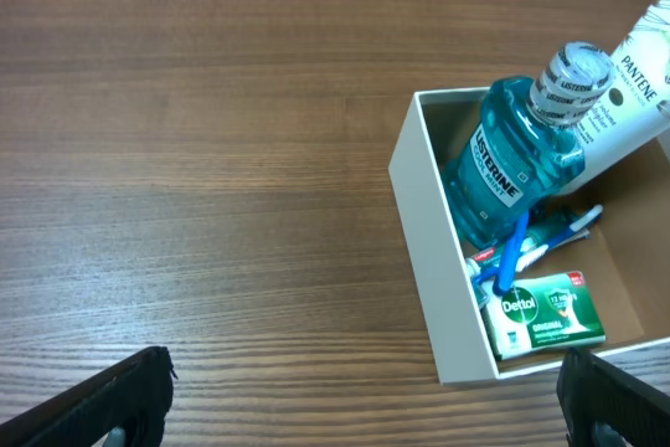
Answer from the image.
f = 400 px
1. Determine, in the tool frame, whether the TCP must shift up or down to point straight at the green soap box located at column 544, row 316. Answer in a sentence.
The gripper should go down.
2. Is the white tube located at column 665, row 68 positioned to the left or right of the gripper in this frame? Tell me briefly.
Right, no doubt.
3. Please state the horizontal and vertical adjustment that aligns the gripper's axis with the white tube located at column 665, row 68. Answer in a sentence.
Go 16.9 cm right and 5.2 cm up.
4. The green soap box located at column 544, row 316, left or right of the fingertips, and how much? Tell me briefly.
About 12.9 cm right, I think.
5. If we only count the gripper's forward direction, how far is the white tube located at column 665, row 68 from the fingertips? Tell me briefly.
Approx. 17.2 cm.
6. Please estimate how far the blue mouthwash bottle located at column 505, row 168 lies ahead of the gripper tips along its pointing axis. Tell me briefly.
17.2 cm ahead.
